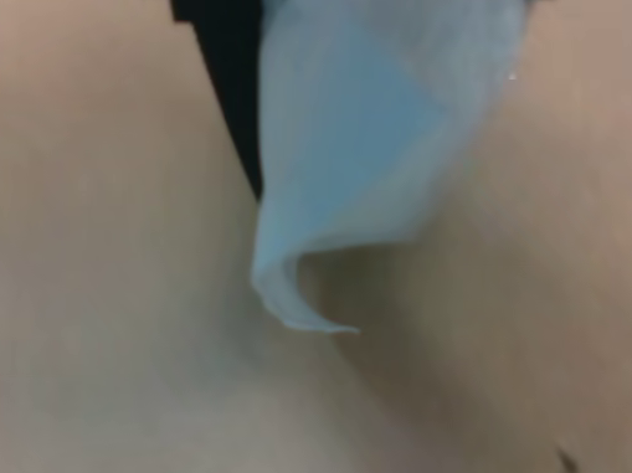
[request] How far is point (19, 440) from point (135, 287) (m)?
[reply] 0.030 m
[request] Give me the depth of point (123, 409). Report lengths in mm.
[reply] 124 mm
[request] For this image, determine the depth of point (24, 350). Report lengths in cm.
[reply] 12.8 cm
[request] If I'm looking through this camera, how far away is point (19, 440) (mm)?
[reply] 122 mm
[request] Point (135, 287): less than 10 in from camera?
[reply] yes
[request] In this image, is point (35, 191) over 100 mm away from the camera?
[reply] yes
